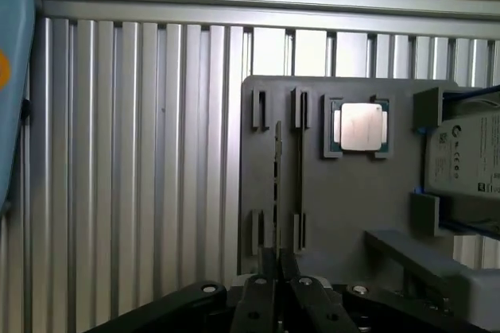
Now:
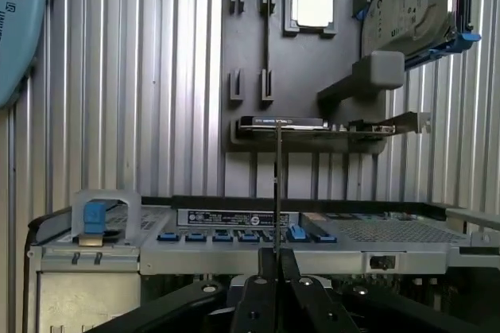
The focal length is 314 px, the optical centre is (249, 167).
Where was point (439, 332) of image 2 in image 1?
on the gripper
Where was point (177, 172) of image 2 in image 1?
hidden
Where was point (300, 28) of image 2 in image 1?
[343, 152]
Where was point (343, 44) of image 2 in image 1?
[399, 169]
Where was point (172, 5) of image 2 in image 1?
[177, 121]
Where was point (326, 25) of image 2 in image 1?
[378, 147]
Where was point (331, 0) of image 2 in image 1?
[385, 114]
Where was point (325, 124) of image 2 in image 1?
hidden
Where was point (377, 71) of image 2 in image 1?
[481, 313]
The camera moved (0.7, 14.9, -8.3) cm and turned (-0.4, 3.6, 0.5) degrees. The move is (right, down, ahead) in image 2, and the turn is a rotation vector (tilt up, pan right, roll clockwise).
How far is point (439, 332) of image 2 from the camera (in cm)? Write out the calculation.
Same point in image 1: it moves with the camera, so can't triangulate
Estimated depth ≈ 7.8 cm
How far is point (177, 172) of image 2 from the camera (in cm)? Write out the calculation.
Same point in image 1: hidden, so can't triangulate
Estimated depth ≈ 37.7 cm
